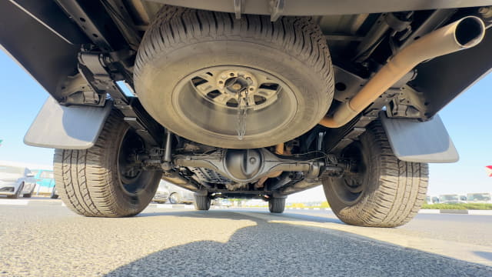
camera-to-exhaust pipe distance	95cm
required jaw opening for the exhaust pipe	6cm
depth to the rear tire near column 105, row 175	159cm
